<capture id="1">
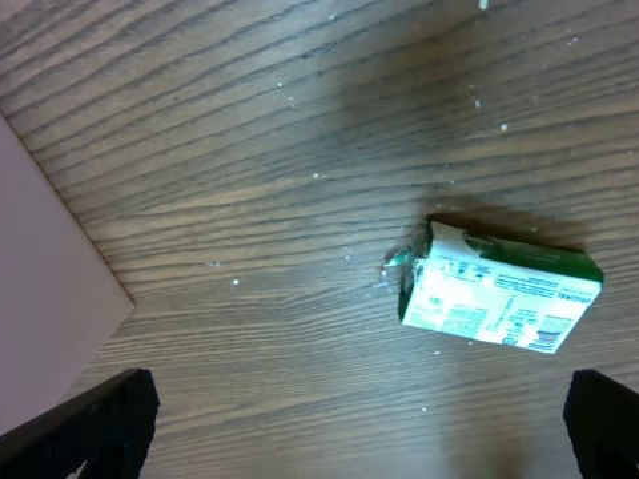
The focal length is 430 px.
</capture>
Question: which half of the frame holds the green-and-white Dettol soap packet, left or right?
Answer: right

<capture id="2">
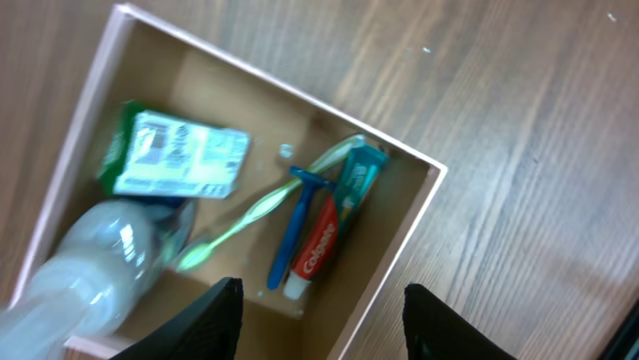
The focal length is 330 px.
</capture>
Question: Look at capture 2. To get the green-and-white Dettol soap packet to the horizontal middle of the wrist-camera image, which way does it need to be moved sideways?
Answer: right

